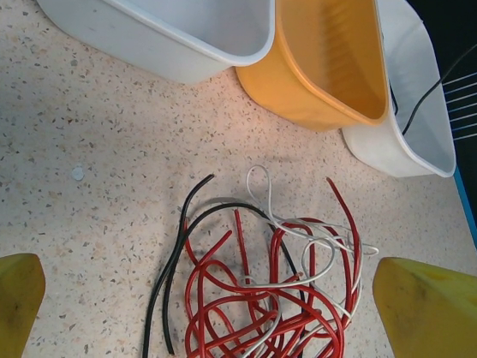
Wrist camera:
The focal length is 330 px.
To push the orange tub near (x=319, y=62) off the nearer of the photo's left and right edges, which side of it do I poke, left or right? Left.
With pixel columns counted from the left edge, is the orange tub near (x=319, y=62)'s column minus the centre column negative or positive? Positive.
